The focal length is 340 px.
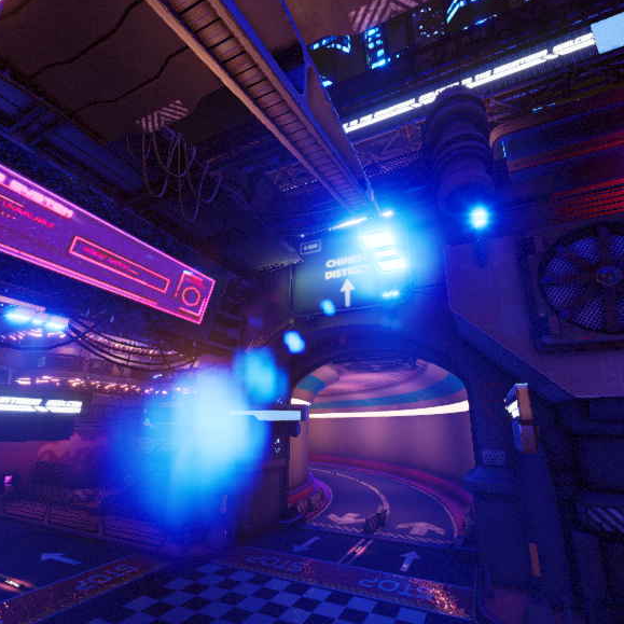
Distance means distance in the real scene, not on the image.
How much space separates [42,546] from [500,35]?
55.6 meters

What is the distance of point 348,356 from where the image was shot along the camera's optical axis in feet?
82.3

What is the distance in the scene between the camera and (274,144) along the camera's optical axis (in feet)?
168

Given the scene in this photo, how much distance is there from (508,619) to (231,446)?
1582 centimetres

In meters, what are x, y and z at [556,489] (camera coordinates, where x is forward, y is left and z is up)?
(13.74, -9.94, -7.24)

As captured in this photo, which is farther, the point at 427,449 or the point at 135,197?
the point at 427,449

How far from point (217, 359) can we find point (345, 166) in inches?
940

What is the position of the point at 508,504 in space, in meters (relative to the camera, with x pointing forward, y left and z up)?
(14.49, -8.41, -8.28)

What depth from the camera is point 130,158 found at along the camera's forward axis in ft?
43.2

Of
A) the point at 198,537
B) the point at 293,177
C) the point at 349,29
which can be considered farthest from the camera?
the point at 293,177

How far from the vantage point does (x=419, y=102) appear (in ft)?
132

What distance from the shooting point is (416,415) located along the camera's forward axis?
142ft

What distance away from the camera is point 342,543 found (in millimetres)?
19062

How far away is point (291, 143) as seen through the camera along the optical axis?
1546 mm

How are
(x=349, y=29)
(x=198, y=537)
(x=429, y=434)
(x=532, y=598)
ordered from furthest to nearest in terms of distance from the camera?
(x=429, y=434)
(x=198, y=537)
(x=532, y=598)
(x=349, y=29)

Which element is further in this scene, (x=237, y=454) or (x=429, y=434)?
(x=429, y=434)

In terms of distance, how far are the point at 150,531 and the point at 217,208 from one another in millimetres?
19031

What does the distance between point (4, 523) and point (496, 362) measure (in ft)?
103

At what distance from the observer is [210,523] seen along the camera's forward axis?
20301 mm

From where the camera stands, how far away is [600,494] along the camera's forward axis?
12.1m

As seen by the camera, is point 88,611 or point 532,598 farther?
point 88,611

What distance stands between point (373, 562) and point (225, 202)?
1848 centimetres

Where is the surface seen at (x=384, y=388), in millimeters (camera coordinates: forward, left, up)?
(45750, -9657, -10287)
